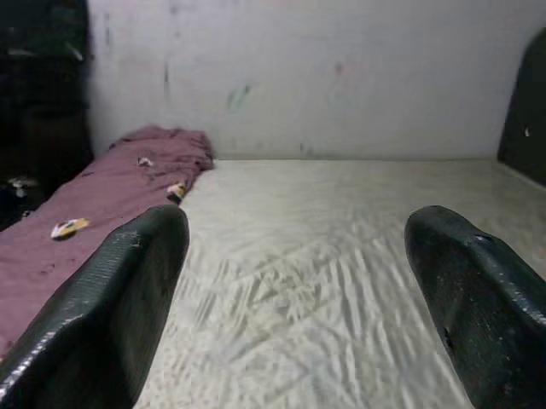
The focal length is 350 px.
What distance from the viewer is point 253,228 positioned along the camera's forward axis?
3.101ft

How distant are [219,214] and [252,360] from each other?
538 millimetres

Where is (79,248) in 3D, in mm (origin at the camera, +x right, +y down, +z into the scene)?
(-472, 108, 834)

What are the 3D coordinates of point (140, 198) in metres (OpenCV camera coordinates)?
(-0.421, -0.016, 1.078)

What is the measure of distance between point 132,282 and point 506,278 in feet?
0.227

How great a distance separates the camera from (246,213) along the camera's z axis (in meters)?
1.027

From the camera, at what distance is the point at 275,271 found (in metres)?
0.770

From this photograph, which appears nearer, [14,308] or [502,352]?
[502,352]

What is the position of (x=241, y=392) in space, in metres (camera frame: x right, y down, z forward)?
(-0.051, 0.274, 0.502)

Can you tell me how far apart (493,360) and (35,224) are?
1142 millimetres

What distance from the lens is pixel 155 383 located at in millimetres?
518

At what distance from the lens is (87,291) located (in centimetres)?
6.0

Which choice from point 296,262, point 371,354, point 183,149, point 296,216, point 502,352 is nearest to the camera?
point 502,352

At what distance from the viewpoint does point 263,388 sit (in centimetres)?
50.8

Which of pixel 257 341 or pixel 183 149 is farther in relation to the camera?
pixel 183 149

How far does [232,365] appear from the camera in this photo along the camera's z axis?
545 millimetres

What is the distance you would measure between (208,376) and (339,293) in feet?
0.975

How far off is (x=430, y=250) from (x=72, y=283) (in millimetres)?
78

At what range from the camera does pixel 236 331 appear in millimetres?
609

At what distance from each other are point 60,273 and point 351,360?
2.030 ft

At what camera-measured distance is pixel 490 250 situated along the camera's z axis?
0.229 ft

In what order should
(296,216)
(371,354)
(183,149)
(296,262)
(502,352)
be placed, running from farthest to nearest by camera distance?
(183,149) → (296,216) → (296,262) → (371,354) → (502,352)

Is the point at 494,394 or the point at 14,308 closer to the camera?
the point at 494,394
